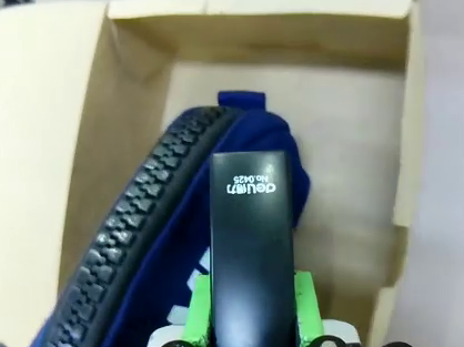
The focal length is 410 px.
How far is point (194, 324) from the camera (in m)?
0.122
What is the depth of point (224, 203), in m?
0.130
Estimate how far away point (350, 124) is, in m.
0.251
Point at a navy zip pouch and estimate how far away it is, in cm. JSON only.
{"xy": [165, 248], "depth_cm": 16.1}
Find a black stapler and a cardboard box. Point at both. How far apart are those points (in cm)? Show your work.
Black stapler: pixel (253, 258), depth ≈ 12.5 cm
Cardboard box: pixel (9, 170), depth ≈ 23.4 cm
Gap across the image ≈ 15.4 cm
Depth gap = 23.4 - 12.5 = 10.9 cm
Straight-line distance = √(gap across the image² + depth gap²) = √(15.4² + 10.9²) = 18.9 cm
